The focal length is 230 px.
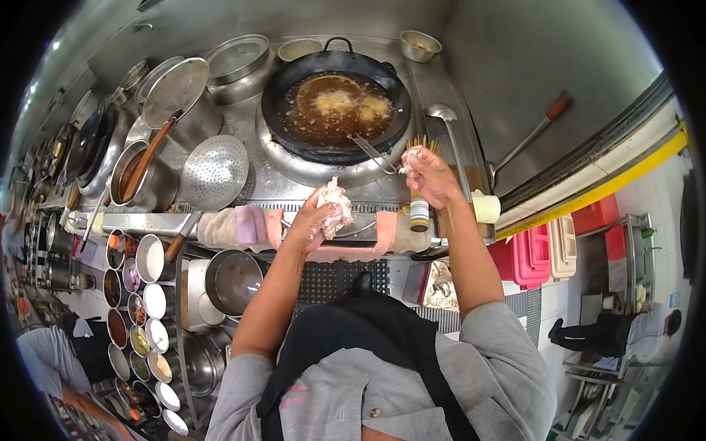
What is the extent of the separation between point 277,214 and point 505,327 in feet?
1.818

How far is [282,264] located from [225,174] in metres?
0.455

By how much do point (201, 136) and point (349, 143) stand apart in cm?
56.5

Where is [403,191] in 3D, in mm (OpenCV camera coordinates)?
(158, -93, 706)

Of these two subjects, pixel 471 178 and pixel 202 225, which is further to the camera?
pixel 471 178

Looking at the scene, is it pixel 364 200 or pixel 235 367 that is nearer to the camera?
pixel 235 367

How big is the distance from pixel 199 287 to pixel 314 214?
1.087 meters

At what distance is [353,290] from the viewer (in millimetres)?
1282

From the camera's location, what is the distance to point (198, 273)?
1062mm

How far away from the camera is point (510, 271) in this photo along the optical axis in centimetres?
87.2

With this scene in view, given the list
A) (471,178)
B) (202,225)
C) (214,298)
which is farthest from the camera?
(214,298)

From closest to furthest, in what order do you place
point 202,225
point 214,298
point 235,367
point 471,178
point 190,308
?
point 235,367 → point 202,225 → point 471,178 → point 214,298 → point 190,308

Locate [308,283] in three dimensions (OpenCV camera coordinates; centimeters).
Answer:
(-25.9, 36.7, 127.6)

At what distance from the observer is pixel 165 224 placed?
1.785 feet

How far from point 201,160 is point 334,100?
48.0 centimetres

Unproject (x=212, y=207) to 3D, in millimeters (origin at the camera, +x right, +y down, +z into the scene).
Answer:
(-430, -43, 608)

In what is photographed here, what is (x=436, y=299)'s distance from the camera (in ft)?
3.268

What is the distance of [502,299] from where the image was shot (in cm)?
33.9

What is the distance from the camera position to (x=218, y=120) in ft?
2.293

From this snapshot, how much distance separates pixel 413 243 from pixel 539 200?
1.273 ft

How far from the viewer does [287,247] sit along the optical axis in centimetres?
41.0

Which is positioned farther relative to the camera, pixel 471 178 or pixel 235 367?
pixel 471 178

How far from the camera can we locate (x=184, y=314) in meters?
1.096
